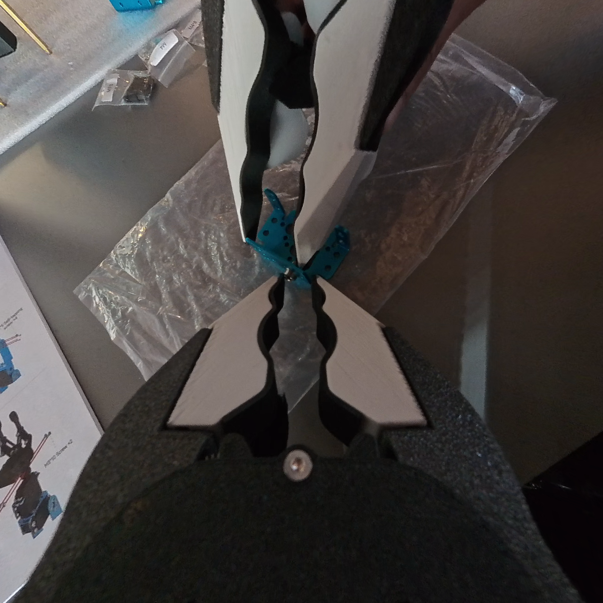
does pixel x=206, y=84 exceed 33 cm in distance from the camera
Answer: no
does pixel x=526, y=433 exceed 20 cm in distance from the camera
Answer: no
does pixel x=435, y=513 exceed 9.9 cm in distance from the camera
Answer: no
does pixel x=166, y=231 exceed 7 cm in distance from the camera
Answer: yes
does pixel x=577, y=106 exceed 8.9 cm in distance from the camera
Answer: yes
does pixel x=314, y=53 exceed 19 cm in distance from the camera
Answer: no
